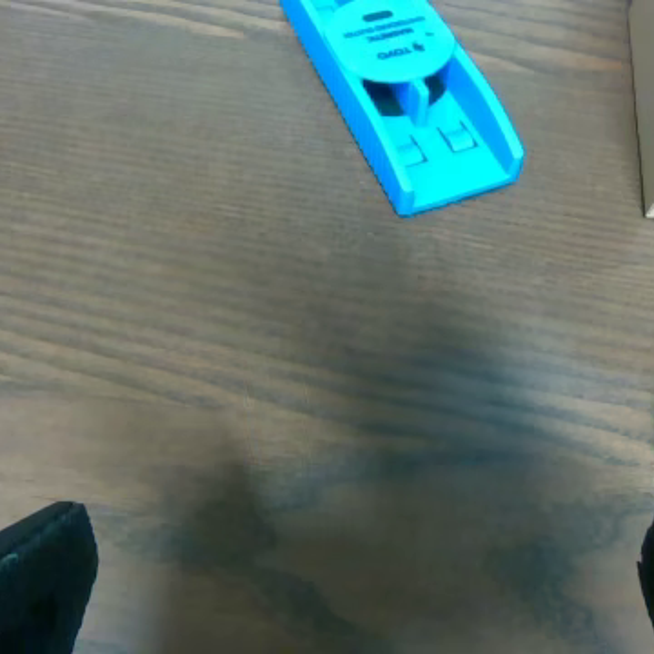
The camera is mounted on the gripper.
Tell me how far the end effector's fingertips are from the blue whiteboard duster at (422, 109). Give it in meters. It measures 0.185 meters.
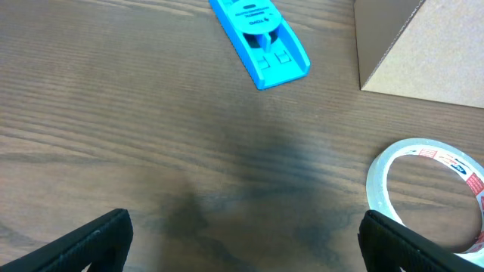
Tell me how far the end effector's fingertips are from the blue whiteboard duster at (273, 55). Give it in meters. It measures 0.181 meters.
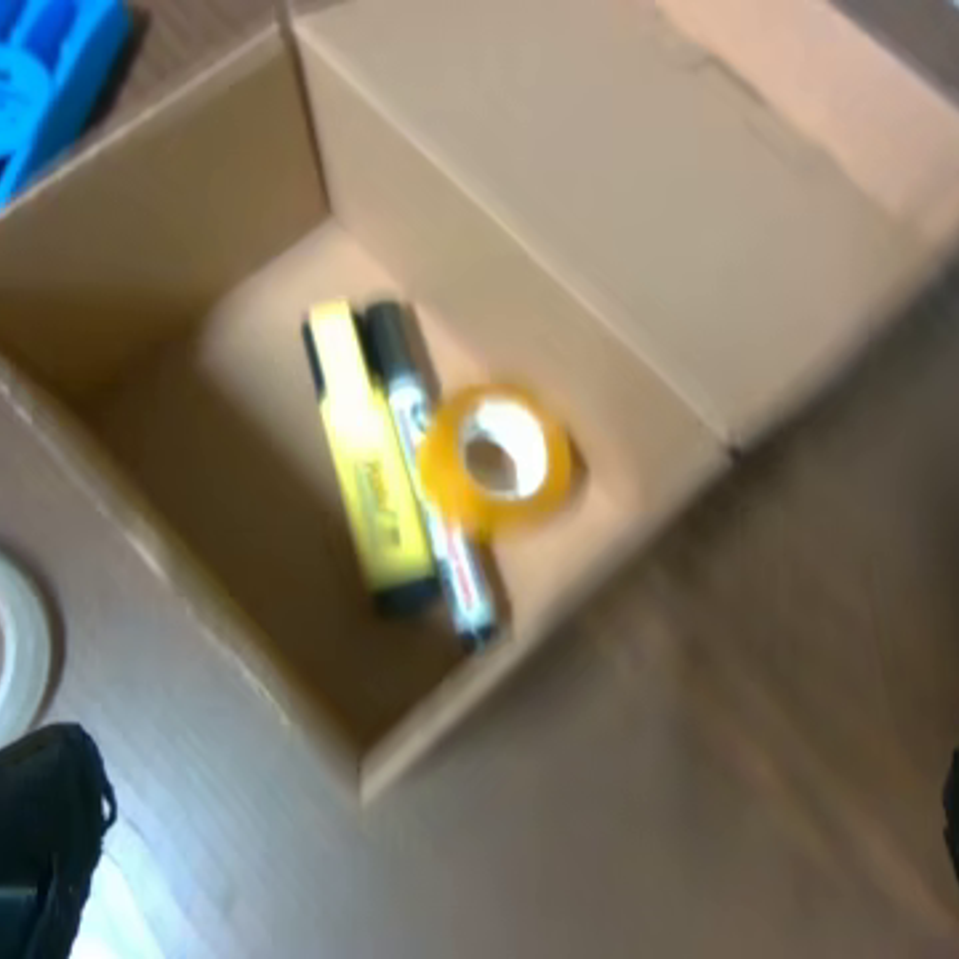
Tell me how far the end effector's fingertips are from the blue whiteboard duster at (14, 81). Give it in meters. It measures 0.367 meters.
